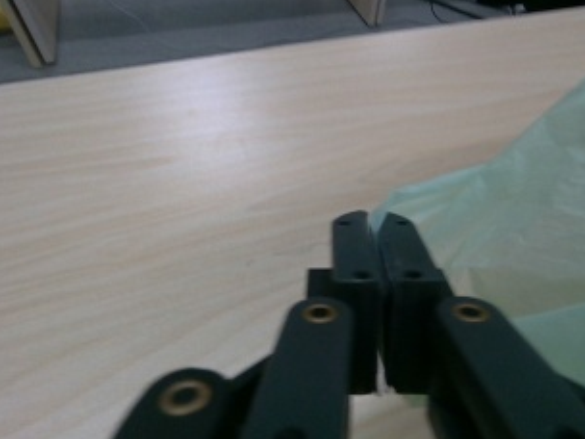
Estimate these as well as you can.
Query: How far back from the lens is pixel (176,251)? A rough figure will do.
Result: Approximately 0.24 meters
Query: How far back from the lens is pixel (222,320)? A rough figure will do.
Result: Approximately 0.21 meters
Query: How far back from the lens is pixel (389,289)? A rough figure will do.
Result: Approximately 0.08 meters
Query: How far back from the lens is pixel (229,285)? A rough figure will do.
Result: Approximately 0.22 meters
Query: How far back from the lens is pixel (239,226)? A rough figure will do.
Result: Approximately 0.25 meters
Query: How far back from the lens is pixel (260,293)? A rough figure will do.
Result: Approximately 0.22 meters
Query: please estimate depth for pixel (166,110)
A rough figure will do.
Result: Approximately 0.31 meters
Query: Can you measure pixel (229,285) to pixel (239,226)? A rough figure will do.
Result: Approximately 0.04 meters
